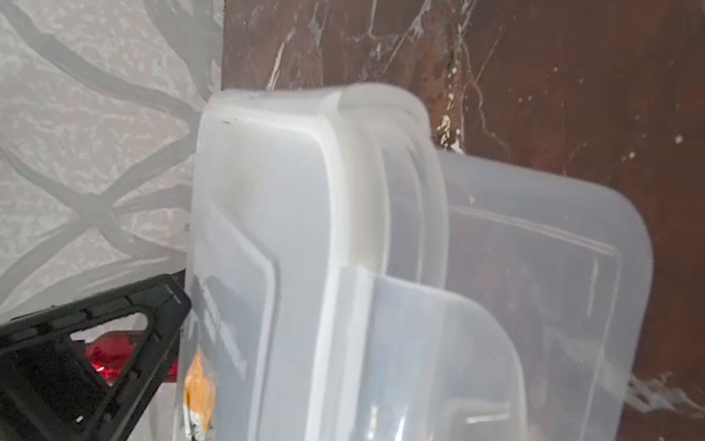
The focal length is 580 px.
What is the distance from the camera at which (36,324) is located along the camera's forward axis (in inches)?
8.31

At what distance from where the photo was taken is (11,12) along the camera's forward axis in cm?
69.5

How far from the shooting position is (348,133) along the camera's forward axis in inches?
3.83

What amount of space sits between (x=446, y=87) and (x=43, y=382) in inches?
6.98

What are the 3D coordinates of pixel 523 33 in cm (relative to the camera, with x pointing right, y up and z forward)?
(5.4, 5.4, 18.3)

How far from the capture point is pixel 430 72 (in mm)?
237

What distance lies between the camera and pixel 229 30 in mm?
661

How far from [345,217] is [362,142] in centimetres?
1.3

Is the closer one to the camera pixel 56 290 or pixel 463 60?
pixel 463 60

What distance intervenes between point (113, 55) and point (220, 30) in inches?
5.00

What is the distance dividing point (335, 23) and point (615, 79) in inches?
8.97

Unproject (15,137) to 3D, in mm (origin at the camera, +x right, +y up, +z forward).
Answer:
(-357, 79, 690)

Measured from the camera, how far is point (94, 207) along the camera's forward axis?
0.713 m

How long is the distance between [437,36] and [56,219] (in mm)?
590

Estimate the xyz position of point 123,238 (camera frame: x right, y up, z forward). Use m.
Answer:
(-0.261, -0.024, 0.722)

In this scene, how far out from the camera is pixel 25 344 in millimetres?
206

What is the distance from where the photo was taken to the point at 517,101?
0.602ft

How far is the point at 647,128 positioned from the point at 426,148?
7.1 cm

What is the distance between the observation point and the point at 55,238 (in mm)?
697
